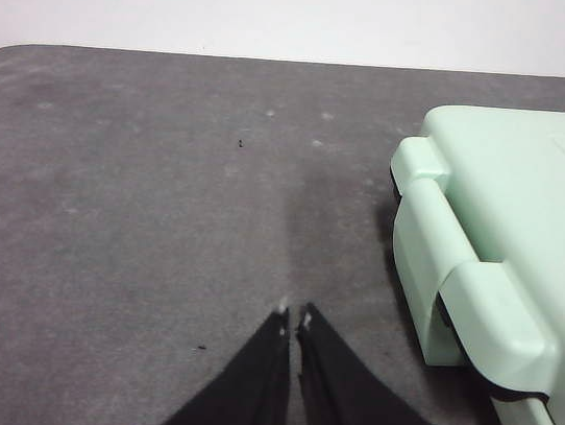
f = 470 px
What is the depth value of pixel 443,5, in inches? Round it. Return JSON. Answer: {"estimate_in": 25}
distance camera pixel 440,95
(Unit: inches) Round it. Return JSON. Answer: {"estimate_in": 24}
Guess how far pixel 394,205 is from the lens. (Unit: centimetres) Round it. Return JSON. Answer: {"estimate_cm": 38}
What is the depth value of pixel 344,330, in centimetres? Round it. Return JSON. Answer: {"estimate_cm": 27}
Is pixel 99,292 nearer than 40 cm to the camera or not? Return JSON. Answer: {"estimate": true}
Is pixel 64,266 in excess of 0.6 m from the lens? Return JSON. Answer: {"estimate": false}
